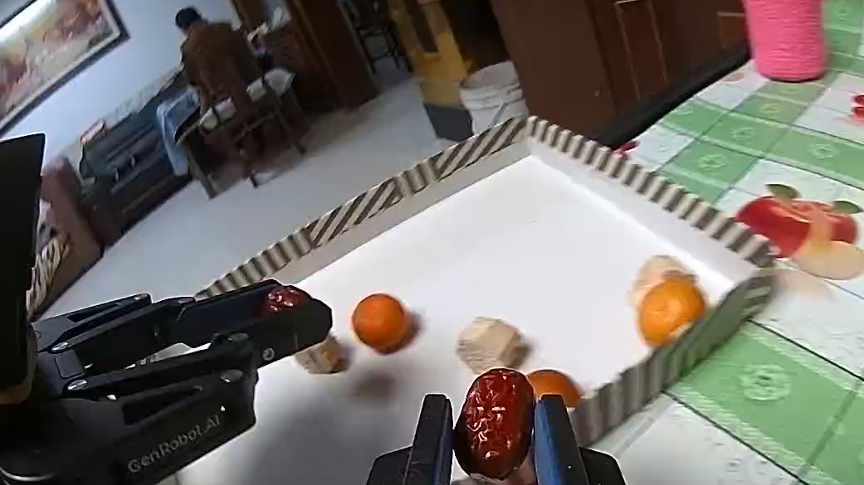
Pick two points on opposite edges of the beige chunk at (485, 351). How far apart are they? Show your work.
Actual size: about 2.8 cm
Endpoints: (470, 367), (511, 326)
Size in the image = sqrt((511 - 470)^2 + (367 - 326)^2) = 58 px
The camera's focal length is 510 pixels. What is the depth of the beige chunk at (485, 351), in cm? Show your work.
Distance from the camera = focal length * actual size / size in the image = 510 * 2.8 / 58 = 24.6 cm
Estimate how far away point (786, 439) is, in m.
0.18
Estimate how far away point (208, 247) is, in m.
2.57
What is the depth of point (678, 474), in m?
0.18
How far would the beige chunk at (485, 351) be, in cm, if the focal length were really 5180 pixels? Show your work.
Distance from the camera = focal length * actual size / size in the image = 5180 * 2.8 / 58 = 250.1 cm
